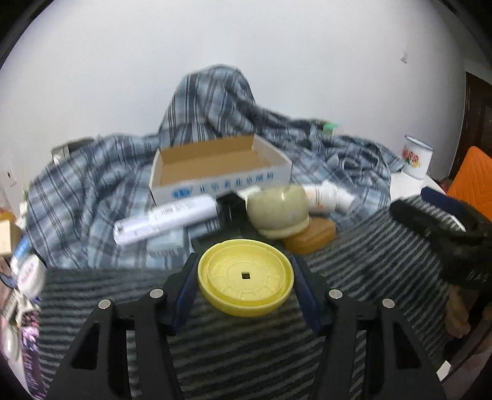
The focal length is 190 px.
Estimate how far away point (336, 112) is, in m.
0.678
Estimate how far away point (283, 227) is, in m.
0.198
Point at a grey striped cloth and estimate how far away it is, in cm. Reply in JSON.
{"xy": [246, 354], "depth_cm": 9.9}
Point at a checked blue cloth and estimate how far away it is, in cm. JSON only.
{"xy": [89, 172], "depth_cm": 31.8}
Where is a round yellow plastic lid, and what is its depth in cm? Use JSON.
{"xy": [245, 278], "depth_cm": 10.0}
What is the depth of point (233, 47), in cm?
43.5
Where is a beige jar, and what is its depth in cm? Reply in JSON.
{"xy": [278, 212], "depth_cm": 19.6}
